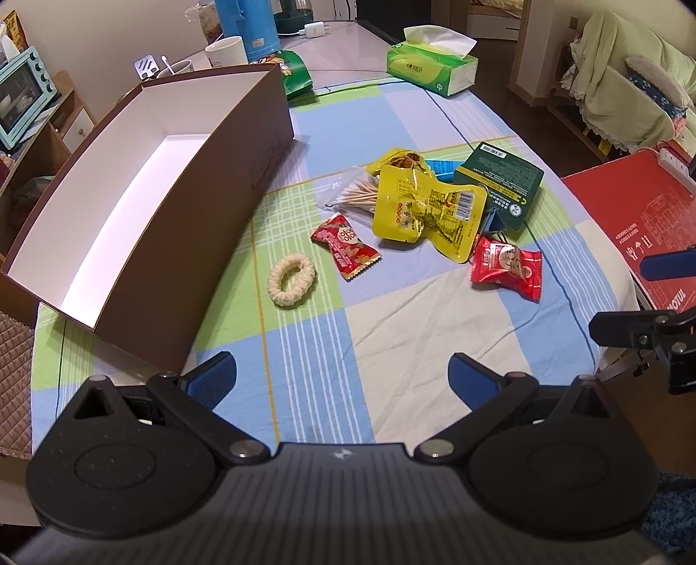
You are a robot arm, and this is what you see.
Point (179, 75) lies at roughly 34.9cm from the camera.
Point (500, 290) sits 28.6cm from the camera.
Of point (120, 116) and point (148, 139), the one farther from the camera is point (148, 139).
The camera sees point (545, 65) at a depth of 142.0cm.
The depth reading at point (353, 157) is 39.4cm.
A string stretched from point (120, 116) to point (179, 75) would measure 10.6cm.
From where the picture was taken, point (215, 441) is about 6.2cm away.
